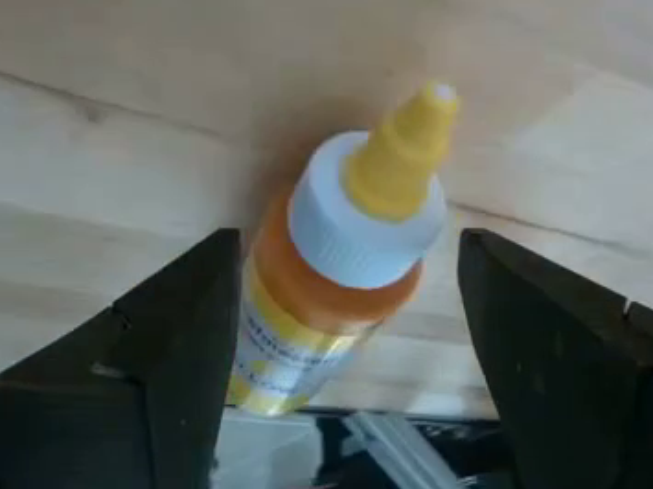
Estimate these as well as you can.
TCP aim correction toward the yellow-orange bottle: 0.2 cm left, 0.8 cm up
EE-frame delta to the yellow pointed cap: 0.4 cm right, 1.8 cm up, 0.1 cm back
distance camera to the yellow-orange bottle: 10.5 cm
